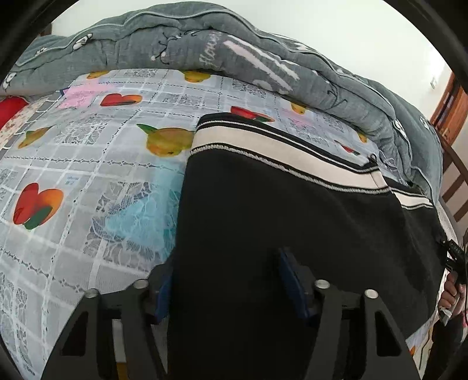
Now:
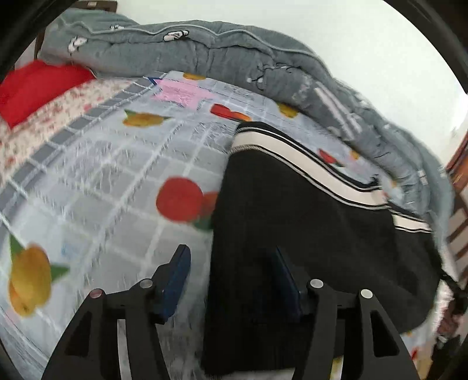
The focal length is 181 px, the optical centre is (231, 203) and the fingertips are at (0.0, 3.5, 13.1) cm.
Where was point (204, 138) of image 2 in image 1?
[65, 136]
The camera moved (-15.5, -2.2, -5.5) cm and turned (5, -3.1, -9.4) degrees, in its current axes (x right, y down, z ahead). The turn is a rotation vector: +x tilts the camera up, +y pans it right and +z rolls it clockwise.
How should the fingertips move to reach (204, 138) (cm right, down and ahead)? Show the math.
Match in image 1: (65, 136)
Lens distortion: too large to triangulate
Depth ≈ 22.0 cm
Right of the camera ≈ -3.4 cm
Down from the camera ≈ -8.3 cm
Offset = (right, down, depth) - fingertips = (-3.4, -8.3, 22.0) - (0.0, 3.5, 13.1) = (-3.4, -11.8, 8.9) cm
Between the fingers? no
